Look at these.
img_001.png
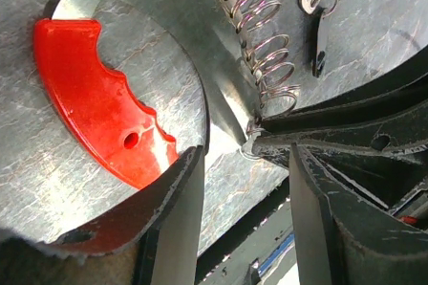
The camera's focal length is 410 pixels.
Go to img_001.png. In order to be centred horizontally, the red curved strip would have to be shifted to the right.
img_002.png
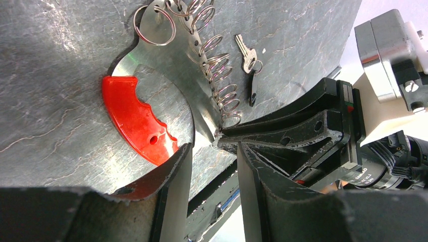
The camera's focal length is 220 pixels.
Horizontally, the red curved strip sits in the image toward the left.
